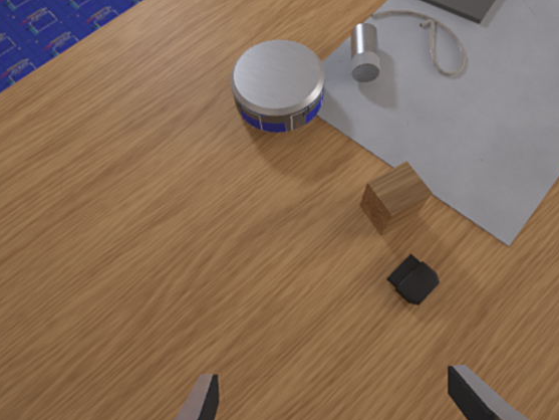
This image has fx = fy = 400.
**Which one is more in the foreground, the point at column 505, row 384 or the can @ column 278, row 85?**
The point at column 505, row 384 is closer to the camera.

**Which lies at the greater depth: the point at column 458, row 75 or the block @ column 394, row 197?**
I think the point at column 458, row 75.

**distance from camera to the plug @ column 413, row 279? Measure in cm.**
Somewhere near 30.7 centimeters.

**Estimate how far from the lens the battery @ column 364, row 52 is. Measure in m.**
Looks like 0.372 meters.

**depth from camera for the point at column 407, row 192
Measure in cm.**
Roughly 29.7 centimeters from the viewpoint.

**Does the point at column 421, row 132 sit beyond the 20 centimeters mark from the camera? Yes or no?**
yes

